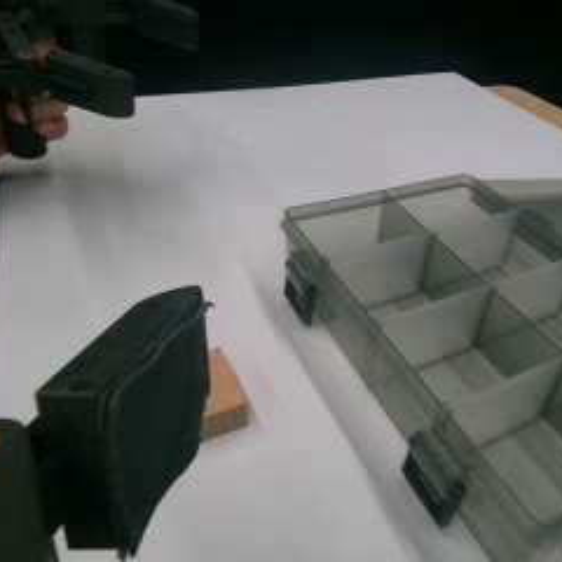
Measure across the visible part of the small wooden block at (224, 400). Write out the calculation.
Real size ≈ 3.3 cm
Endpoints: (224, 354), (224, 432)
Apparent size = 432 - 354 = 78 px
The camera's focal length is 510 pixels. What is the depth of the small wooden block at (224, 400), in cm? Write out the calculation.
Depth = focal length × real size / apparent size = 510 × 3.3 / 78 = 21.6 cm
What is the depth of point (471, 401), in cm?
18.4
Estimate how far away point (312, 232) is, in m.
0.289
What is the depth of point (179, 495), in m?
0.189
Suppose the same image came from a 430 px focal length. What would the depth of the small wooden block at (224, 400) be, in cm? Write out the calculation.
Depth = focal length × real size / apparent size = 430 × 3.3 / 78 = 18.2 cm
